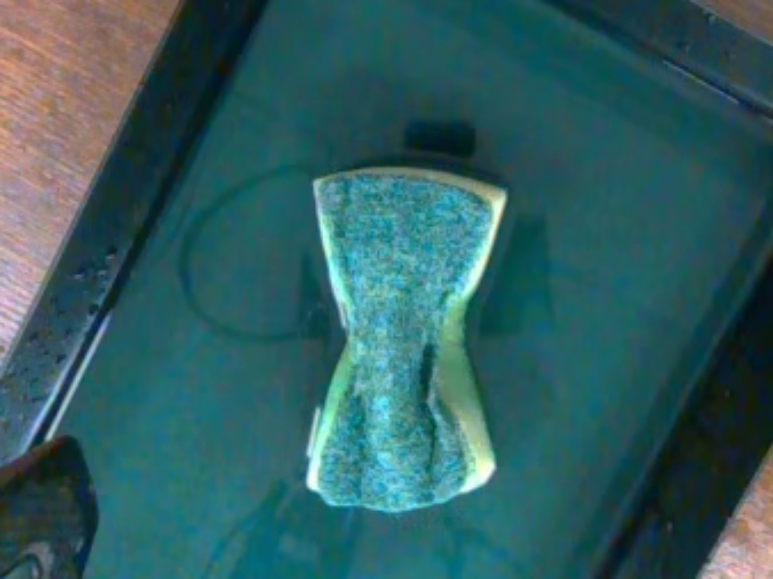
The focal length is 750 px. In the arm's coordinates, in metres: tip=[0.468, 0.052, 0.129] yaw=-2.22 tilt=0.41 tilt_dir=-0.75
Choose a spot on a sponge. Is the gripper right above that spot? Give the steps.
Sponge: pixel (408, 220)
Going straight down, the gripper lands at: (442, 316)
Offset right in the image ≈ -0.010 m
Offset up in the image ≈ 0.026 m
Image right, in the arm's axes = (cos(yaw), sin(yaw)) = (cos(-2.22), sin(-2.22)) = (-0.605, -0.797)
Image up, in the arm's axes = (-sin(yaw), cos(yaw)) = (0.797, -0.605)
Move = offset right × image right + offset up × image up = -0.010 × (-0.605, -0.797) + 0.026 × (0.797, -0.605) = (0.027, -0.008) m
Goal = tip + move = (0.468, 0.052) + (0.027, -0.008) = (0.495, 0.044) m
Length of the move = √(0.027² + (-0.008)²) = 0.028 m
Lined up (within 0.02 m)? 0.028 ≥ 0.02, so no
